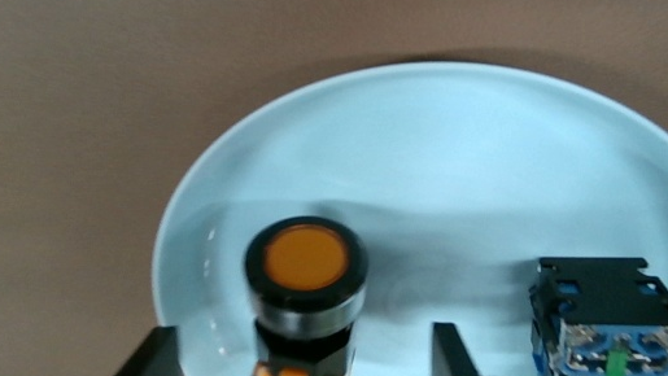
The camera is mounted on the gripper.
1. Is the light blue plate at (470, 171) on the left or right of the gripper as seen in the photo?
right
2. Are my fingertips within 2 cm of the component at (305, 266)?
no
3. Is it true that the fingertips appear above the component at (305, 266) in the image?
no
